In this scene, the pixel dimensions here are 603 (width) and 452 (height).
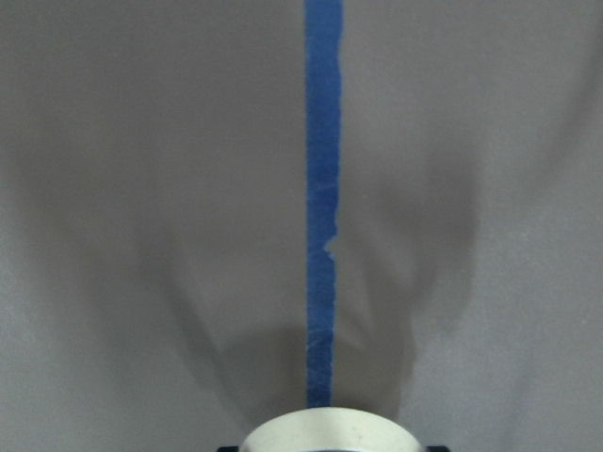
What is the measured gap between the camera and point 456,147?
0.125 m

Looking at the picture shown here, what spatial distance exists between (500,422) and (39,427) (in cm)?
19.9

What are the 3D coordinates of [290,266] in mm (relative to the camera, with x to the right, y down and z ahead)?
(-4, 13, 147)

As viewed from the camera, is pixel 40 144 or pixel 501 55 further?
pixel 40 144

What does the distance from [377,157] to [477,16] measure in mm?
43

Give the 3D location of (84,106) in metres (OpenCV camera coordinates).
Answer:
(-0.064, -0.036, 0.129)

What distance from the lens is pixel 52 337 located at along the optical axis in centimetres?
17.2

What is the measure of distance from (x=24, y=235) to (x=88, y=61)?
0.068m

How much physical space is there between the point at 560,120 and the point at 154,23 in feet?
0.370

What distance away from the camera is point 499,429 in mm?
172

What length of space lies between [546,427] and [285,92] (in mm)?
160

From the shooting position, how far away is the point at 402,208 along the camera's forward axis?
135mm

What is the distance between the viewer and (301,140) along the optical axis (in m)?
0.128

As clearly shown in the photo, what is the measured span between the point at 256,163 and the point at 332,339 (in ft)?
0.232

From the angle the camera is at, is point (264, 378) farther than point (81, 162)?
Yes

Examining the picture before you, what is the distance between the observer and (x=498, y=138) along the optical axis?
12.3 cm

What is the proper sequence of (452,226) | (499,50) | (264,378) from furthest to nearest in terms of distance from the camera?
1. (264,378)
2. (452,226)
3. (499,50)

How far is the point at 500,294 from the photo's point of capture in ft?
0.476

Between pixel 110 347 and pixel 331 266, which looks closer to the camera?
pixel 331 266

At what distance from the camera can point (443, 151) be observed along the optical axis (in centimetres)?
12.6

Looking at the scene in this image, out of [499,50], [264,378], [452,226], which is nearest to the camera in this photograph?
[499,50]

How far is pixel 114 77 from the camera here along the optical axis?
12.5 cm

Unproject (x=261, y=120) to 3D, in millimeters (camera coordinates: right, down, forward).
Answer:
(-12, -31, 126)
